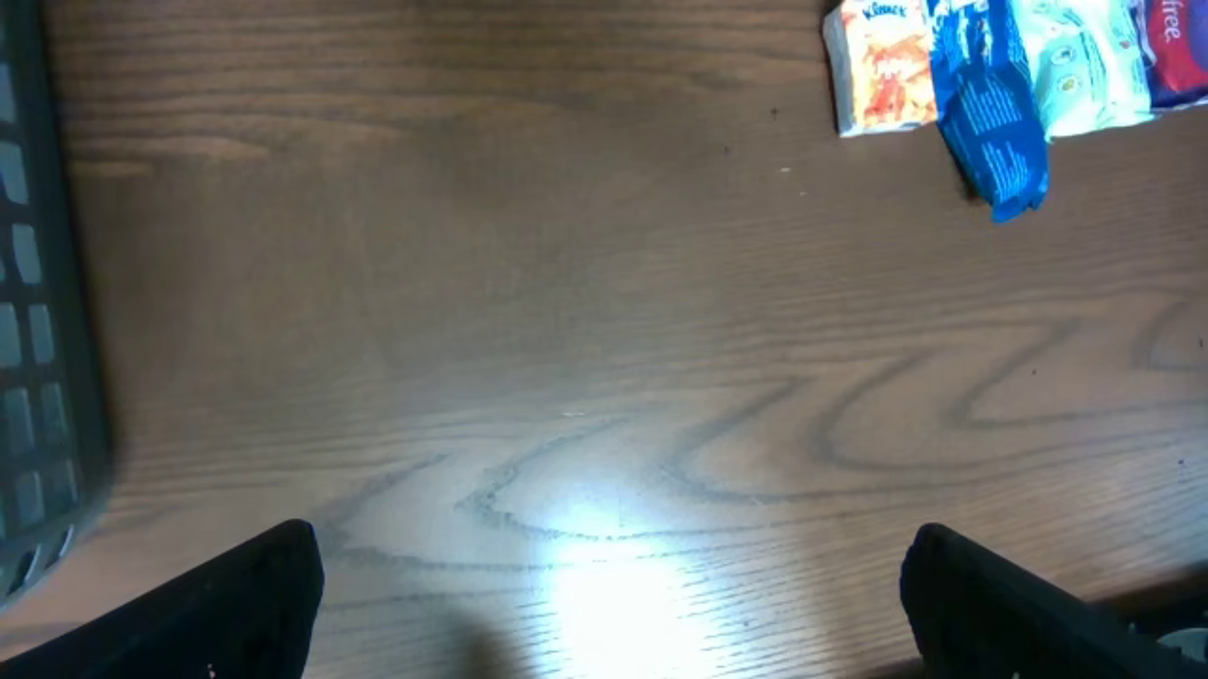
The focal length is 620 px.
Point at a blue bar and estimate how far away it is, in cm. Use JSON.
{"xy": [991, 114], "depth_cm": 37.1}
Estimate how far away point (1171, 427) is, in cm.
42.7
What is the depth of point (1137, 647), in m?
0.06
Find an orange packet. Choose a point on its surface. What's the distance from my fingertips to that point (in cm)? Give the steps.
Where the fingertips would meet: at (601, 557), depth ≈ 9.5 cm
Orange packet: at (884, 70), depth ≈ 35.4 cm
Forward = object depth - fingertip depth = 35.4 - 9.5 = 25.9 cm
Right of the fingertips ≈ 16.2 cm
Down from the fingertips ≈ -19.1 cm
Total distance = sqrt(forward^2 + right^2 + down^2) = sqrt(25.9^2 + 16.2^2 + (-19.1)^2) = 36.0 cm
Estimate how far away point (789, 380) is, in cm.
38.2
